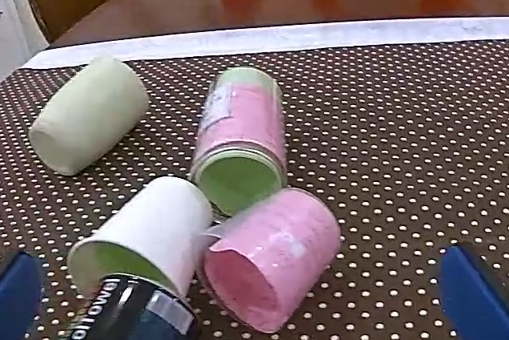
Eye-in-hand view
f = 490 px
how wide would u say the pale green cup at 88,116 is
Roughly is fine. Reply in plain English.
It measures about 7 cm.
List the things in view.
cups, dark cylindrical item, polka-dot cloth, blue gripper fingertips
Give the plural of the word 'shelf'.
shelves
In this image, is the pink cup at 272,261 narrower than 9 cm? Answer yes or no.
yes
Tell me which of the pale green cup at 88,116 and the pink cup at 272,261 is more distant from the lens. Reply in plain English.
The pale green cup sits farther back.
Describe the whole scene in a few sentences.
Several cups and cup-like containers in pale green, white and pink lie on their sides on a brown cloth with light polka dots. A dark cylindrical item with pale lettering is partly visible at the bottom edge. Blue gripper fingertips show at the left and right edges, and a white border runs along the far side of the cloth.
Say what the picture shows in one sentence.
The picture shows a group of pastel cups and containers tipped over on a brown polka-dot cloth, seen between two blue gripper tips.
